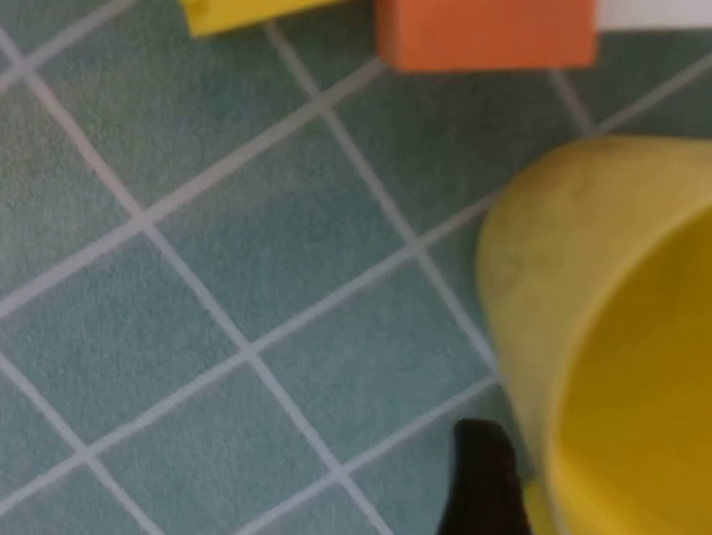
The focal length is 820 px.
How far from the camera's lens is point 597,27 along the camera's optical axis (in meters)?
0.162

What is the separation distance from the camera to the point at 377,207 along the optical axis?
0.645 ft

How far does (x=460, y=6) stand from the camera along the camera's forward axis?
0.152 metres

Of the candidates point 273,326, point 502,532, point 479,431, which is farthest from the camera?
point 273,326

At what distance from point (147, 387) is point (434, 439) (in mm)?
74

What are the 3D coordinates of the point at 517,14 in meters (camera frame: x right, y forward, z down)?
(0.030, 0.153, -0.047)

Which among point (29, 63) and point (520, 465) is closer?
point (29, 63)

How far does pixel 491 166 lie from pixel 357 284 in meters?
0.043

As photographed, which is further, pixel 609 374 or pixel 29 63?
pixel 609 374

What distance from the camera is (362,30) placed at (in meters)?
0.186

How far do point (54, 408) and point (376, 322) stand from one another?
8.1 cm

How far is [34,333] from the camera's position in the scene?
0.648 ft

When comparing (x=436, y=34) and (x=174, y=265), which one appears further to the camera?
(x=174, y=265)

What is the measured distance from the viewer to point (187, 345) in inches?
7.92

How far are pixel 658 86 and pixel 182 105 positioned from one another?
4.36 inches

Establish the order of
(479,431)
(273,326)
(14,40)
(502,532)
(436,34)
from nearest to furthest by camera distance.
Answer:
1. (502,532)
2. (479,431)
3. (436,34)
4. (14,40)
5. (273,326)

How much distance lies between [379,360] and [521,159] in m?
0.060

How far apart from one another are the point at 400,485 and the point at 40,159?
0.120m

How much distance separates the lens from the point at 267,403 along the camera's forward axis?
0.207m

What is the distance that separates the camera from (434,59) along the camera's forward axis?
0.504ft

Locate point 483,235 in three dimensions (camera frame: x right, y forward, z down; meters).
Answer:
(0.030, 0.195, -0.008)

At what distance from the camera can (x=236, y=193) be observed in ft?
0.633

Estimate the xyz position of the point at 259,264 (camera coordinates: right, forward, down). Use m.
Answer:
(-0.023, 0.198, -0.001)
